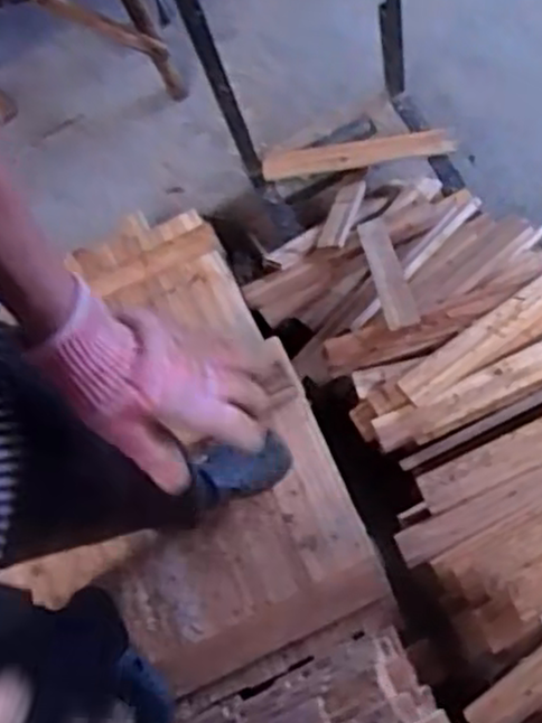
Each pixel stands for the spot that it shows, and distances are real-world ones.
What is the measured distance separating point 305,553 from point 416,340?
1.691 ft

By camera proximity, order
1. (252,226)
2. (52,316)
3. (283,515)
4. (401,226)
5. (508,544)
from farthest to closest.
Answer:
1. (252,226)
2. (401,226)
3. (283,515)
4. (508,544)
5. (52,316)

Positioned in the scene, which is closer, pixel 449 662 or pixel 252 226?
pixel 449 662

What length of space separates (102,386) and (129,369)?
0.020m

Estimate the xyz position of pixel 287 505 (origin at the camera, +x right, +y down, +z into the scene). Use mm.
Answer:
(29, 225, 1275)

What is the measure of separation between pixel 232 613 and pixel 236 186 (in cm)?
135.9

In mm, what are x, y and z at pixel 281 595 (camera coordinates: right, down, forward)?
(20, 354, 1230)

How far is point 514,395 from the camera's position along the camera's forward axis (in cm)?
145.3

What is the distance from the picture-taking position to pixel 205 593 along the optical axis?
4.110ft

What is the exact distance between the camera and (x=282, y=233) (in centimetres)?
213.9

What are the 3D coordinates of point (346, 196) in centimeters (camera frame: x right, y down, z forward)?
(19.9, -42.6, 207.1)

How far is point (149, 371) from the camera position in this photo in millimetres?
538

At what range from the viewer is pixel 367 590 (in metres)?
1.192

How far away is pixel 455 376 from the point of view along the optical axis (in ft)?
4.708

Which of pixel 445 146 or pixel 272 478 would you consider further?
pixel 445 146

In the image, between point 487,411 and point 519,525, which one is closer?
point 519,525

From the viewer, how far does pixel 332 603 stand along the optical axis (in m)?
1.197

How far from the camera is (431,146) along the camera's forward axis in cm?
204.8

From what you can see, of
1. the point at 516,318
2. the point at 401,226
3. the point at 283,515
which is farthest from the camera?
the point at 401,226

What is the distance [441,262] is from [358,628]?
89.6 cm

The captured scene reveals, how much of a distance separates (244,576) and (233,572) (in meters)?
0.019

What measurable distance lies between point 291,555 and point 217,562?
0.113 meters

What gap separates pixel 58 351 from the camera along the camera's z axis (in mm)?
507
